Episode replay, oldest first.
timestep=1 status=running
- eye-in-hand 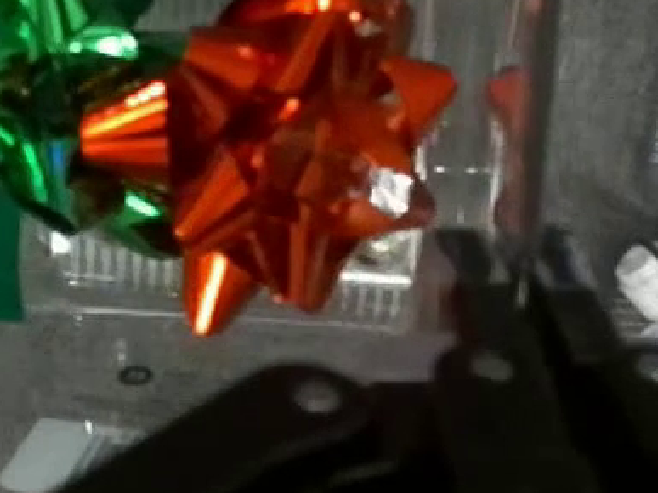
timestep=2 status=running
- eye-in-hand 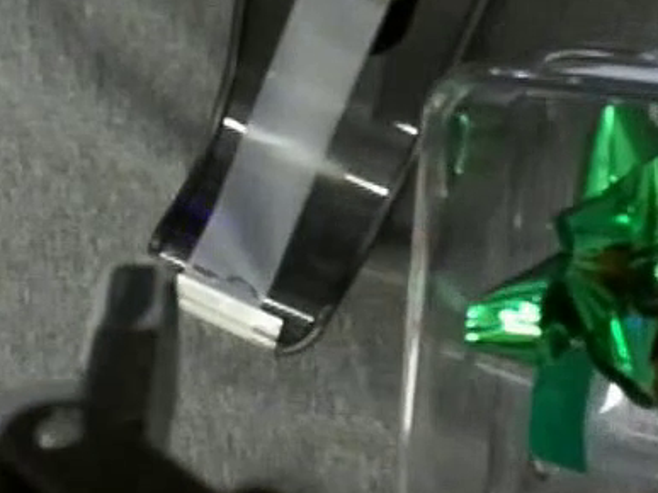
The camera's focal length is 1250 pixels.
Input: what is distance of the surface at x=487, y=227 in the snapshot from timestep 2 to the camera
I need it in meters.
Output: Around 0.314 meters.
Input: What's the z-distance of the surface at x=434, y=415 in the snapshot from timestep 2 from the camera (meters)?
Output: It's about 0.341 meters away.
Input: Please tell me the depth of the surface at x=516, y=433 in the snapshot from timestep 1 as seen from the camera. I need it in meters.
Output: It's 0.113 meters away.
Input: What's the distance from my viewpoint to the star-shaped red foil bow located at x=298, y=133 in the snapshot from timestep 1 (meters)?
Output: It's about 0.171 meters away.
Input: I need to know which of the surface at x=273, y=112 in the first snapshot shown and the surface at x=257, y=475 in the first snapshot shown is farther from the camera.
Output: The more distant is the surface at x=273, y=112 in the first snapshot shown.
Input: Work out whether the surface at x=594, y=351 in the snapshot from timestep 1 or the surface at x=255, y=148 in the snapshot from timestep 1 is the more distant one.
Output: The surface at x=255, y=148 in the snapshot from timestep 1, it's more distant.
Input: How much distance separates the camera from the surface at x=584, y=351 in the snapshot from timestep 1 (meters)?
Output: Roughly 0.136 meters from the viewpoint.
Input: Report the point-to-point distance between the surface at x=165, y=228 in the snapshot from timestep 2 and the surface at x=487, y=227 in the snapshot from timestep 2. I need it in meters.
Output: Looks like 0.083 meters.
